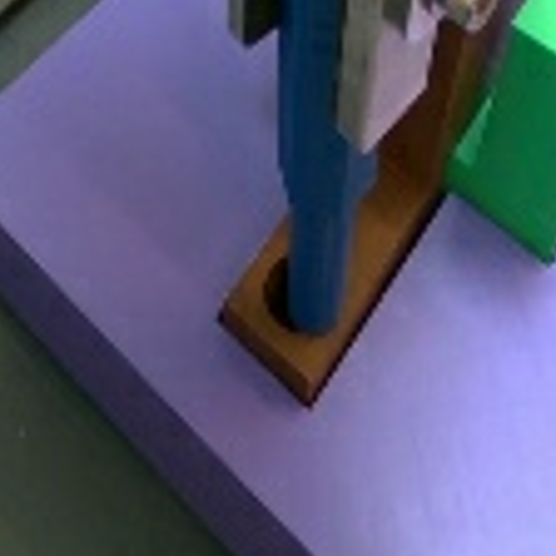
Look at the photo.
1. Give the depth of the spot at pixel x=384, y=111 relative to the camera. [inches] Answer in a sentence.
From the lens, the spot at pixel x=384, y=111 is about 5.5 inches away.
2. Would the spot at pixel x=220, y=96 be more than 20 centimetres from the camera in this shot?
yes
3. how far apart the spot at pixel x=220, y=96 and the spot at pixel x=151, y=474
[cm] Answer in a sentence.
Taking depth into account, the spot at pixel x=220, y=96 and the spot at pixel x=151, y=474 are 9.7 centimetres apart.
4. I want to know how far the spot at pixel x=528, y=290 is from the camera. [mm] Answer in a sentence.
In camera coordinates, the spot at pixel x=528, y=290 has a depth of 231 millimetres.
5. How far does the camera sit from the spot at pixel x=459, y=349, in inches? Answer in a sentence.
The spot at pixel x=459, y=349 lies at roughly 8.7 inches from the camera.
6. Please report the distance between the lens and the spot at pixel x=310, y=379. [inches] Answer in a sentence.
The camera sees the spot at pixel x=310, y=379 at a depth of 8.1 inches.
